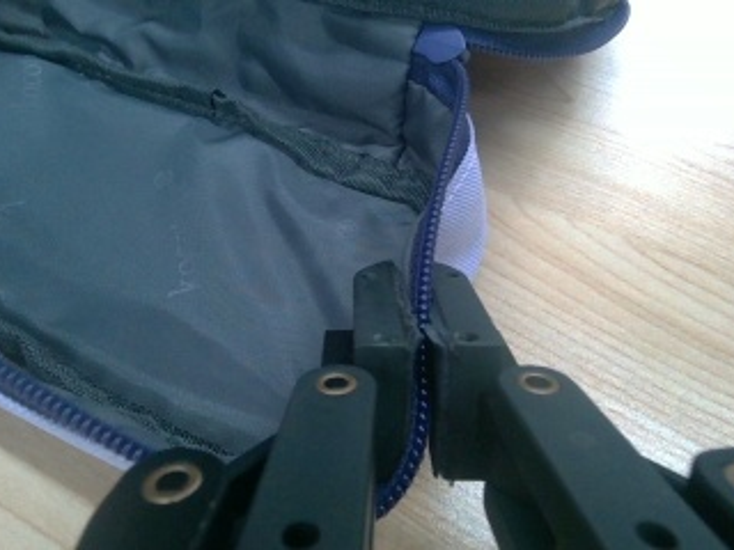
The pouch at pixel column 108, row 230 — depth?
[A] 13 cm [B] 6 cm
[A]
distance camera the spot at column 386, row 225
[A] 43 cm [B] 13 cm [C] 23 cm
[B]
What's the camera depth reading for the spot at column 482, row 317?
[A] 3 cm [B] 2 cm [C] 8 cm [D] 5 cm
[C]
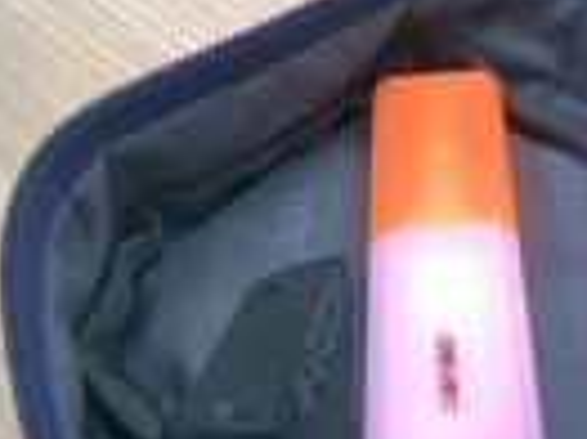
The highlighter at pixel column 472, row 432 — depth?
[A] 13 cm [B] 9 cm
[A]
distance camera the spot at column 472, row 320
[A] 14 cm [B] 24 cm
[A]
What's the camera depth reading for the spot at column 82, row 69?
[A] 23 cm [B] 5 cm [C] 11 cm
[A]
